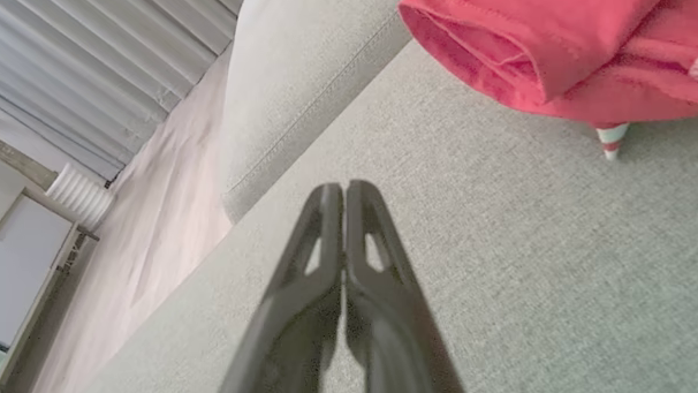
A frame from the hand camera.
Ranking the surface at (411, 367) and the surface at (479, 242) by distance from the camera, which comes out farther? the surface at (479, 242)
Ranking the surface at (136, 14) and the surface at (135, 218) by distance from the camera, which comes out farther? the surface at (136, 14)
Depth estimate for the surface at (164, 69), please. approx. 3.84 meters
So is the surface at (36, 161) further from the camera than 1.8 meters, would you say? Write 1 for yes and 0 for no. 1
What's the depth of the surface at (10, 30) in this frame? approx. 3.59 meters
